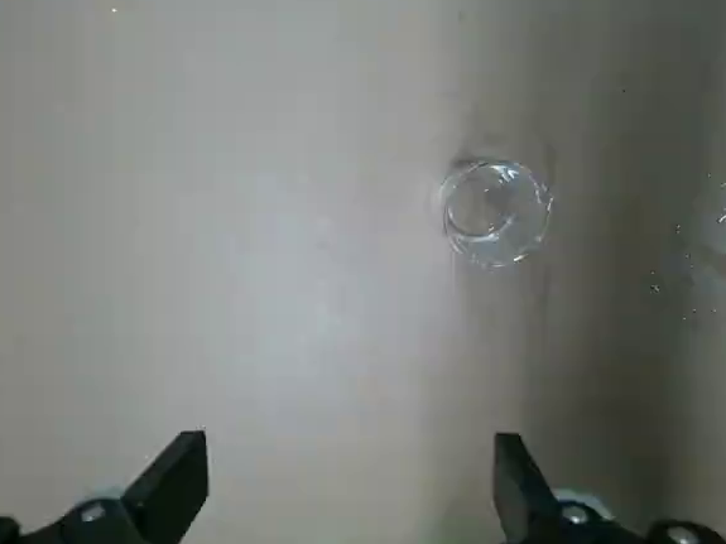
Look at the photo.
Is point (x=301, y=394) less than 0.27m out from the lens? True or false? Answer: false
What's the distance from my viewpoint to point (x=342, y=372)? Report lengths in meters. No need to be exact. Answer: 0.60m
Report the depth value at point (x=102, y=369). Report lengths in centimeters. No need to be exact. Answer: 62cm
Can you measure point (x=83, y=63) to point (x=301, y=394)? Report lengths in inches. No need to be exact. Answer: 18in
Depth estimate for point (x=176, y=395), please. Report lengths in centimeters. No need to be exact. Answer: 63cm
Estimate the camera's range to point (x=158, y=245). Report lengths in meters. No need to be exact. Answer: 0.58m
